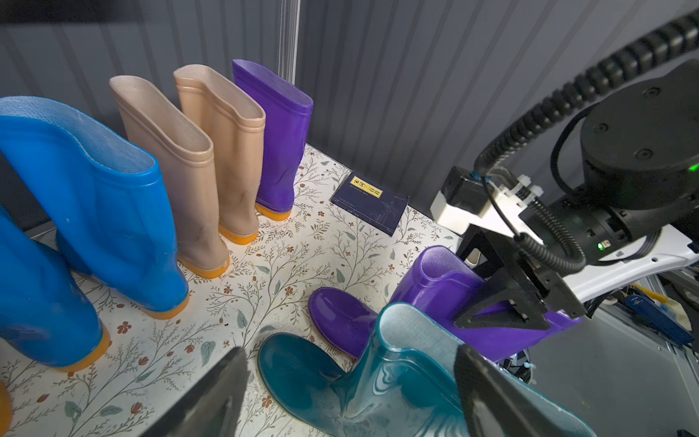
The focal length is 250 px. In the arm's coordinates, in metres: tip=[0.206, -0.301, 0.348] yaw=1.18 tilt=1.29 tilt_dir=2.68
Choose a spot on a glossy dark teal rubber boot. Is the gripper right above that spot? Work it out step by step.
Glossy dark teal rubber boot: pixel (397, 396)
Where the gripper would land: below the picture
Error right in the picture ≈ 0.068 m
Error up in the picture ≈ 0.016 m
Picture right, in the arm's axes = (cos(yaw), sin(yaw)) = (cos(1.18), sin(1.18)) = (0.381, 0.925)
Picture up, in the arm's axes = (-sin(yaw), cos(yaw)) = (-0.925, 0.381)
Move = error right * picture right + error up * picture up = 0.068 * (0.381, 0.925) + 0.016 * (-0.925, 0.381) = (0.011, 0.069) m
Target = tip + move = (0.206, -0.301) + (0.011, 0.069) = (0.217, -0.232) m
Length of the move = sqrt(0.011^2 + 0.069^2) = 0.070 m
Lined up (within 0.02 m)? 0.070 >= 0.02, so no
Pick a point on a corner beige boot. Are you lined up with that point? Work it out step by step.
Corner beige boot: pixel (161, 131)
Where the gripper would land: below the picture
Error right in the picture ≈ -0.187 m
Error up in the picture ≈ 0.208 m
Picture right, in the arm's axes = (cos(yaw), sin(yaw)) = (cos(1.18), sin(1.18)) = (0.381, 0.925)
Picture up, in the arm's axes = (-sin(yaw), cos(yaw)) = (-0.925, 0.381)
Move = error right * picture right + error up * picture up = -0.187 * (0.381, 0.925) + 0.208 * (-0.925, 0.381) = (-0.264, -0.094) m
Target = tip + move = (0.206, -0.301) + (-0.264, -0.094) = (-0.058, -0.395) m
Length of the move = sqrt((-0.264)^2 + (-0.094)^2) = 0.280 m
Lined up (within 0.02 m)? 0.280 >= 0.02, so no
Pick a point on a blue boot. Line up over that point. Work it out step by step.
Blue boot: pixel (93, 179)
Where the gripper would land: below the picture
Error right in the picture ≈ -0.227 m
Error up in the picture ≈ 0.154 m
Picture right, in the arm's axes = (cos(yaw), sin(yaw)) = (cos(1.18), sin(1.18)) = (0.381, 0.925)
Picture up, in the arm's axes = (-sin(yaw), cos(yaw)) = (-0.925, 0.381)
Move = error right * picture right + error up * picture up = -0.227 * (0.381, 0.925) + 0.154 * (-0.925, 0.381) = (-0.229, -0.151) m
Target = tip + move = (0.206, -0.301) + (-0.229, -0.151) = (-0.023, -0.452) m
Length of the move = sqrt((-0.229)^2 + (-0.151)^2) = 0.274 m
Already lined up (within 0.02 m)? 0.274 >= 0.02, so no
